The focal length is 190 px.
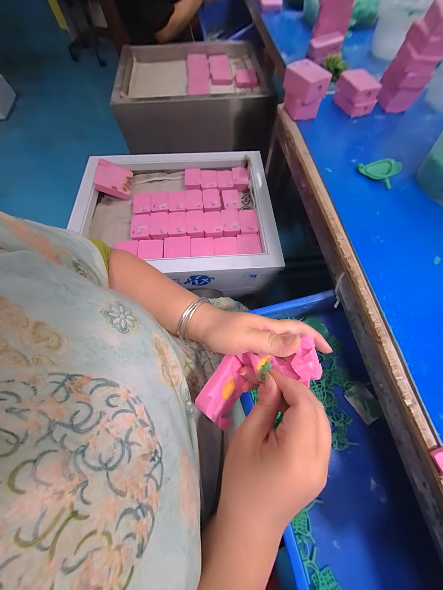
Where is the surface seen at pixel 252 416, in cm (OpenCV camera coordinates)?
(2.7, 10.5, 16.2)

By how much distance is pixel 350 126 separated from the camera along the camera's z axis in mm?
348

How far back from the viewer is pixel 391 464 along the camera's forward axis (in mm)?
263

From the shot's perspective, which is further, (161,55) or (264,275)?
(161,55)

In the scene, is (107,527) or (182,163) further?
(182,163)

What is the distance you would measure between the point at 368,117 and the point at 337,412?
0.53 metres

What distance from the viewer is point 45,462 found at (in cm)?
10.4

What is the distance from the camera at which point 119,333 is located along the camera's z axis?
15.5 cm

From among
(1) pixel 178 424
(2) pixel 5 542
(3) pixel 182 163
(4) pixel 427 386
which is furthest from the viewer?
(3) pixel 182 163

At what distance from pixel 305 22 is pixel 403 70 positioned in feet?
1.69

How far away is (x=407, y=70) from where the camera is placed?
306 mm

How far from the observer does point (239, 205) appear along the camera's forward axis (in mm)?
504

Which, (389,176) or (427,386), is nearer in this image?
(427,386)

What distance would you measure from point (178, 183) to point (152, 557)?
681mm

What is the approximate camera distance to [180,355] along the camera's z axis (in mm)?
232

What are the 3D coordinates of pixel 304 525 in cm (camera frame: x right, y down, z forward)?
(11.2, 31.1, 25.1)

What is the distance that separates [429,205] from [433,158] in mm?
62

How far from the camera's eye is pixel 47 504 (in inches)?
3.95

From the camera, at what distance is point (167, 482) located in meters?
0.13

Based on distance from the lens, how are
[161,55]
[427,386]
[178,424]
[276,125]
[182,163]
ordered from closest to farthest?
[178,424]
[427,386]
[276,125]
[182,163]
[161,55]

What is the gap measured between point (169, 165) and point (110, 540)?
69.7 cm

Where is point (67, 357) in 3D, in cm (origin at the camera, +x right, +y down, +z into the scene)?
(-10.5, 4.3, 12.8)

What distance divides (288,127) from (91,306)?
450 mm
